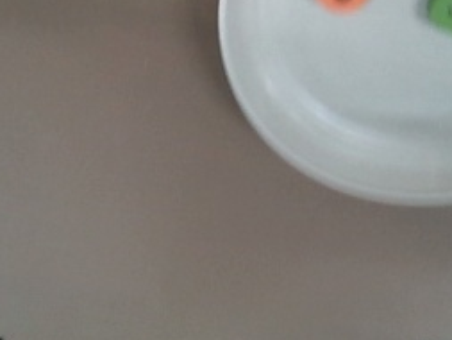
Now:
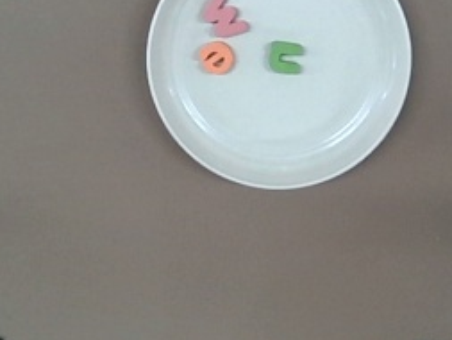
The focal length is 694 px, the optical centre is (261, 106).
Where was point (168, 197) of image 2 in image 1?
[201, 165]
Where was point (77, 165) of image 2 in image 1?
[62, 97]
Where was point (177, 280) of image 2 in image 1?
[190, 263]
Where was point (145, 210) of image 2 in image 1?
[162, 175]
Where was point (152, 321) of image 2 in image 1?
[144, 302]
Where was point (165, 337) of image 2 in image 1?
[158, 320]
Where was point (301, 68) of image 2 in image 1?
out of view
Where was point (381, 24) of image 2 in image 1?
out of view
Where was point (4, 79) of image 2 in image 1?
out of view
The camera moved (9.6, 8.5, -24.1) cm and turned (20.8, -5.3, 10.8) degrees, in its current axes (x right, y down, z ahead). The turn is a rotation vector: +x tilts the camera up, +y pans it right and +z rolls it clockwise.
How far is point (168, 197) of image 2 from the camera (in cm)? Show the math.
Same point in image 1: (201, 165)
Lens distortion: small
With the camera's turn undone = (201, 165) rotated by (-20.8, 5.3, -10.8) degrees = (302, 443)
Parallax in y = 443 - 197 = 246 px
Pixels from centre = 443 - 106 = 337 px
Depth = (focal length * move down - pixels from centre * move ahead) / parallax = (694 * 8.5 - 337 * (-24.1)) / 246 = (5899 - (-8121.7)) / 246 = 14020.7 / 246 = 57.0 cm
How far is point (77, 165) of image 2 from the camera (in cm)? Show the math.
Same point in image 1: (62, 97)
Lens distortion: small
With the camera's turn undone = (62, 97) rotated by (-20.8, 5.3, -10.8) degrees = (145, 390)
Parallax in y = 390 - 165 = 225 px
Pixels from centre = 390 - 106 = 284 px
Depth = (focal length * move down - pixels from centre * move ahead) / parallax = (694 * 8.5 - 284 * (-24.1)) / 225 = (5899 - (-6844.4)) / 225 = 12743.4 / 225 = 56.6 cm
